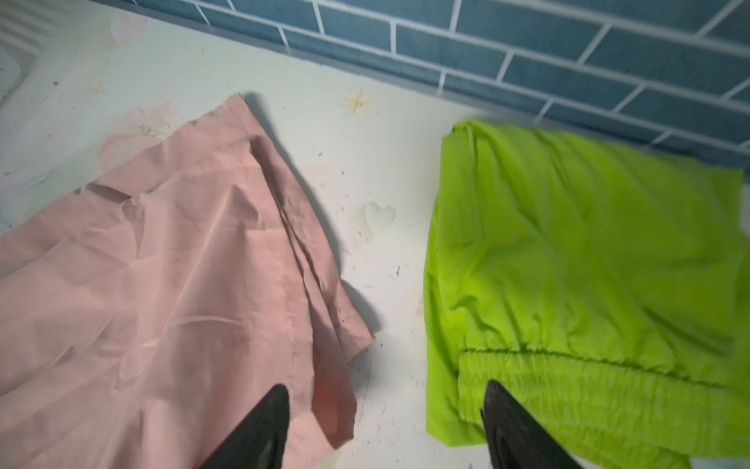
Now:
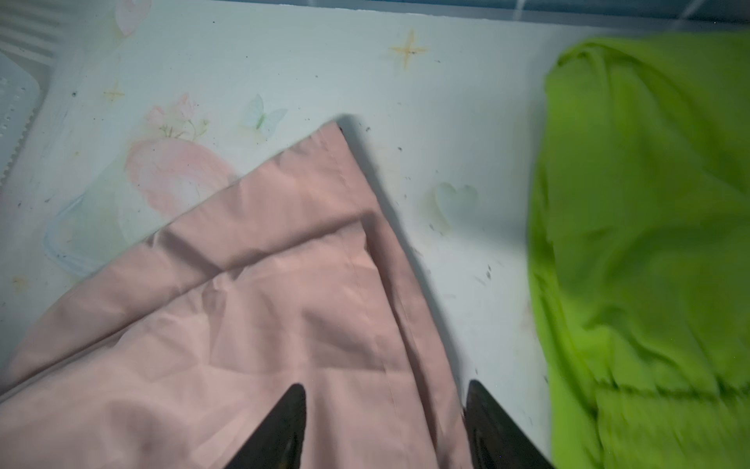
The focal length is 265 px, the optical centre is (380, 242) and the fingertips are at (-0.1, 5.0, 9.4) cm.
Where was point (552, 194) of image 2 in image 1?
[440, 215]
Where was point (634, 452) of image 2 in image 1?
[471, 393]
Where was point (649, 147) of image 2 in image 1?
[493, 192]
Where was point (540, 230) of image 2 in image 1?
[432, 241]
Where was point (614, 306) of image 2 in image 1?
[470, 295]
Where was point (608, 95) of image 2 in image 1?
[474, 156]
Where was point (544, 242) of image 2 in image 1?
[434, 249]
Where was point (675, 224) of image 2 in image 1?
[506, 243]
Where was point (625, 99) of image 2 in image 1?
[482, 160]
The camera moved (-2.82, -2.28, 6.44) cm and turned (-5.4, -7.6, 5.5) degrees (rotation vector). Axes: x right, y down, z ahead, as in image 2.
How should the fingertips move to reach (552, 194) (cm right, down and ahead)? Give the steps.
Same point in image 1: (440, 215)
Lens distortion: small
Without the rotation = (440, 215) rotated by (5.4, 7.6, -5.5) degrees = (475, 180)
Parallax in x = 475 - 552 = -77 px
Pixels from centre = 475 - 380 = 95 px
Depth = (focal length * move right - pixels from centre * move ahead) / parallax = (265 * (-2.82) - 95 * 6.44) / (-77) = (-747.3 - 611.8) / (-77) = -1359.1 / (-77) = 17.7 cm
Right of the camera ≈ 11.5 cm
Down from the camera ≈ -3.0 cm
From the fingertips = (right, down, depth) - fingertips = (11.5, -3.0, 17.7) - (-0.1, 5.0, 9.4) = (11.6, -8.0, 8.3) cm
Is that point where the fingertips would close? no
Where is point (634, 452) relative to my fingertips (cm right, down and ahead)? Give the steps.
Same point in image 1: (471, 393)
Lens distortion: small
Without the rotation = (471, 393) rotated by (5.4, 7.6, -5.5) degrees = (520, 358)
Parallax in x = 520 - 634 = -114 px
Pixels from centre = 520 - 380 = 140 px
Depth = (focal length * move right - pixels from centre * move ahead) / parallax = (265 * (-2.82) - 140 * 6.44) / (-114) = (-747.3 - 901.6) / (-114) = -1648.9 / (-114) = 14.5 cm
Right of the camera ≈ 14.0 cm
Down from the camera ≈ 10.8 cm
From the fingertips = (right, down, depth) - fingertips = (14.0, 10.8, 14.5) - (-0.1, 5.0, 9.4) = (14.1, 5.8, 5.1) cm
Is that point where the fingertips would close? no
